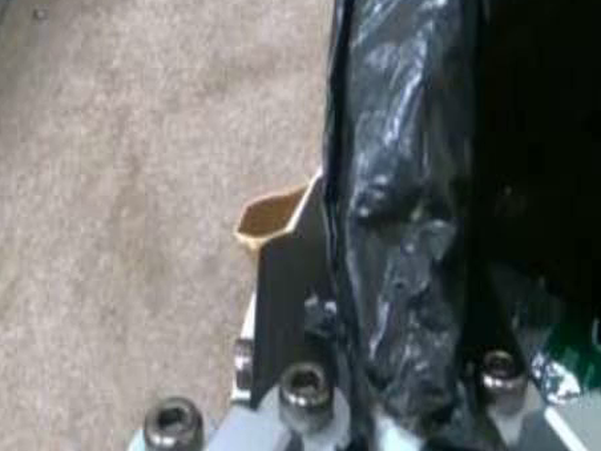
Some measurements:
Which lies at the greater depth: the spot at (154, 383) or the spot at (55, 119)?
Answer: spot at (55, 119)
How far away from the viewer does the spot at (188, 281) sit, in mm? A rough figure will do.
Answer: 488
Work out how far the spot at (8, 53) is from the camera's viewpoint. Measure in mm. A rough figure will do.
Answer: 599
What's the range from the camera to the spot at (44, 272), in mm? A rough figure will do.
Answer: 497
How far off is the spot at (44, 272) from the spot at (8, 53), in mm? A rough figure will do.
Answer: 196
Is the spot at (153, 264) more than 1000 mm from where the picture was taken? True or false?
Answer: False.
How far is the spot at (188, 281) from the spot at (55, 119), in mm? A rough figure will do.
Answer: 183
